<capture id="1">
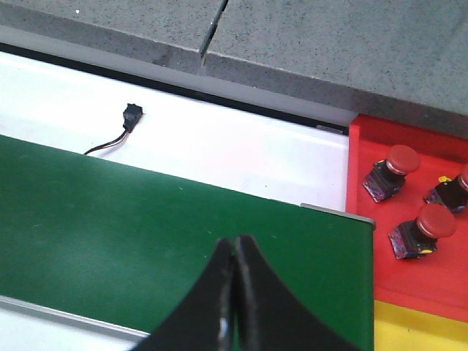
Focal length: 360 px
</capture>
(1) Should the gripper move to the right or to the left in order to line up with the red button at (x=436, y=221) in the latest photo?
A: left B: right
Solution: B
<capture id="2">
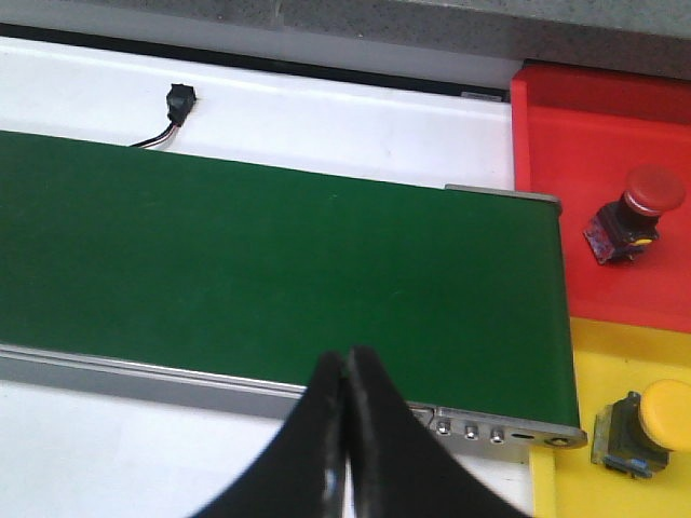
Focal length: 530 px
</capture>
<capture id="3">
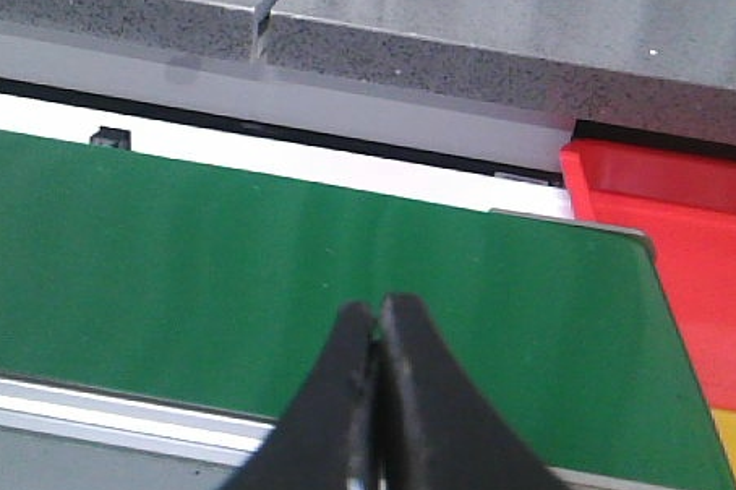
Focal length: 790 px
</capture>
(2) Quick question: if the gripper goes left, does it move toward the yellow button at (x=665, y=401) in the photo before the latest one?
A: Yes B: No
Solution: B
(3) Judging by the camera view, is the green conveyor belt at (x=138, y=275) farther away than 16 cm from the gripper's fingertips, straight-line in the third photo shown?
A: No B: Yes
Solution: B
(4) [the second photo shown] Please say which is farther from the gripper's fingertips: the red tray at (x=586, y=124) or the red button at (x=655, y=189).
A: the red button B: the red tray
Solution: B
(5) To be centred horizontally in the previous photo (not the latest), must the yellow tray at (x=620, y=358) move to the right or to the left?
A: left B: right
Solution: A
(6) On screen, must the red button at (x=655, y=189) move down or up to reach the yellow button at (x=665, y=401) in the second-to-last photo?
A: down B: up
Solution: A
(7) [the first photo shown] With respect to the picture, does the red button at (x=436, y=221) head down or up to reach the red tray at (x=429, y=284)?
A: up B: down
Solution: B
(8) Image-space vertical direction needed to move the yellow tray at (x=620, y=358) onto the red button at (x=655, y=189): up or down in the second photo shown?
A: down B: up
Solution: B
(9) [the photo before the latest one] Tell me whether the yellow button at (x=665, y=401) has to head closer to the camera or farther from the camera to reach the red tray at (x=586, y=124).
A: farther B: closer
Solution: A
